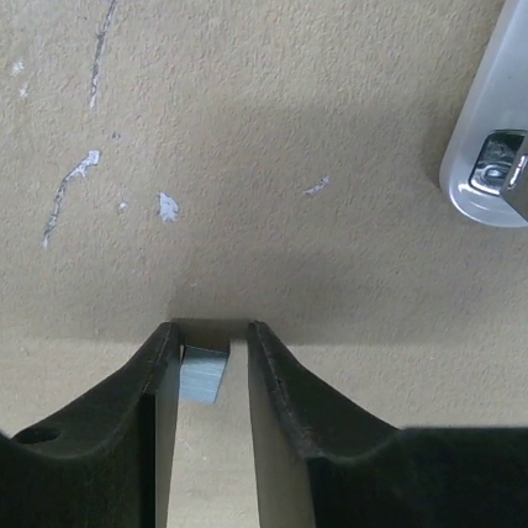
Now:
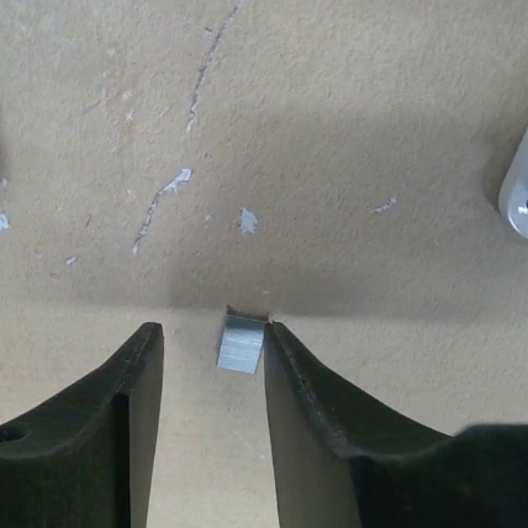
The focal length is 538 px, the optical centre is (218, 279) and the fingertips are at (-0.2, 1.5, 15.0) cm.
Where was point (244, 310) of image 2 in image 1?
[172, 305]
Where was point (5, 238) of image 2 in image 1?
out of view
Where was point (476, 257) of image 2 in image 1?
[419, 239]
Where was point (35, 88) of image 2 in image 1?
out of view
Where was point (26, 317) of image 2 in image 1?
out of view
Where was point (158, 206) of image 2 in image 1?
[66, 194]
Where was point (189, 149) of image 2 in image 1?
[94, 128]
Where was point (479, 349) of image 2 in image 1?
[426, 338]
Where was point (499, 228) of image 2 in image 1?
[441, 208]
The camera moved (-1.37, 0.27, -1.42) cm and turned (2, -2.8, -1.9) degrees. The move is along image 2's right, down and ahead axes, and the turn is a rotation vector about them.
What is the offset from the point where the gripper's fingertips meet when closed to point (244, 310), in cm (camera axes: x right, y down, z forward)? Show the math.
Same point in image 1: (172, 305)
Lens distortion: small
Corrected for the turn = (172, 305) rotated by (-2, 2.8, 1.9) degrees = (197, 323)
Disparity in x = 197 - 244 = -47 px
Pixels from centre = 197 - 218 = -21 px
Depth = (focal length · move right - pixels from centre · move ahead) / disparity = (538 · (-1.37) - (-21) · (-1.42)) / (-47) = (-737.06 - 29.82) / (-47) = -766.88 / (-47) = 16.3 cm
Right of the camera = (x - centre x) · depth / focal length = (244 - 218) · 16.3 / 538 = 0.8 cm
Down from the camera = (y - centre y) · depth / focal length = (310 - 279) · 16.3 / 538 = 0.9 cm
Offset = (right, down, depth) - fingertips = (0.8, 0.9, 16.3) - (-0.2, 1.5, 15.0) = (1.0, -0.6, 1.3) cm
Is that point where the fingertips would close? maybe
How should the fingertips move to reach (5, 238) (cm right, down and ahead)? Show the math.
Same point in image 1: out of view, so can't triangulate
Depth by eye ≈ 15.6 cm
Right of the camera = (x - centre x) · depth / focal length = (5 - 218) · 15.6 / 538 = -6.2 cm
Down from the camera = (y - centre y) · depth / focal length = (238 - 279) · 15.6 / 538 = -1.2 cm
Offset = (right, down, depth) - fingertips = (-6.2, -1.2, 15.6) - (-0.2, 1.5, 15.0) = (-6.0, -2.7, 0.6) cm
Is that point where the fingertips would close? no
